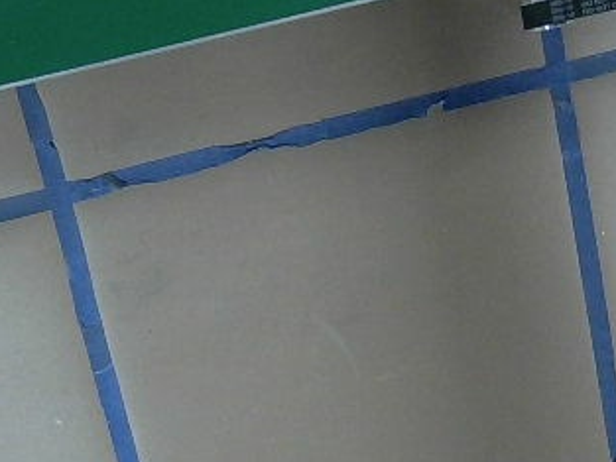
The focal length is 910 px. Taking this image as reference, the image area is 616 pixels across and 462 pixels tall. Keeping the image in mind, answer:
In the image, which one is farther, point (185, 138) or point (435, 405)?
point (435, 405)

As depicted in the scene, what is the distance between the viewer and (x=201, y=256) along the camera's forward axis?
0.427m

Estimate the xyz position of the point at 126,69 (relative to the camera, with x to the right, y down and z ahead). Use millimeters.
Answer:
(-82, -73, 409)

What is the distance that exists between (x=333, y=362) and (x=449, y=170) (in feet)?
0.355

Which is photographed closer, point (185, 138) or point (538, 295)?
point (185, 138)

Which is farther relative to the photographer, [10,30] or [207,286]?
[207,286]

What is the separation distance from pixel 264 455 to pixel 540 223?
0.176m

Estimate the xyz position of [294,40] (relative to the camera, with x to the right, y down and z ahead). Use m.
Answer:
(-0.007, -0.088, 0.421)

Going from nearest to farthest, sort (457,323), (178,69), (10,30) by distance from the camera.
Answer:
(10,30)
(178,69)
(457,323)

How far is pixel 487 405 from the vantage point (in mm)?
463

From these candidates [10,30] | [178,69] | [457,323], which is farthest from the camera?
[457,323]

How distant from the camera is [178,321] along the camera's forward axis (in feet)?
1.408

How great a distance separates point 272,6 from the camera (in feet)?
1.121

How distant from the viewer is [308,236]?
435mm

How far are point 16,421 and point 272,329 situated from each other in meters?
0.130

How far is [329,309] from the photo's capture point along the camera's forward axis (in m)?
0.441

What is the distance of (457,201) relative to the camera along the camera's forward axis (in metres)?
0.445

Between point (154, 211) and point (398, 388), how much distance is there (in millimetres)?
148

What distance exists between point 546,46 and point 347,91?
9.7 cm

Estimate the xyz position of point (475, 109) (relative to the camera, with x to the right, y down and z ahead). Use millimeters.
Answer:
(78, -58, 440)

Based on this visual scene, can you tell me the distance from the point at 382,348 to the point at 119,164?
0.156m

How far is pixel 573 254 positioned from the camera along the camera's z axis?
18.08 inches

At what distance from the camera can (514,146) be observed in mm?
446
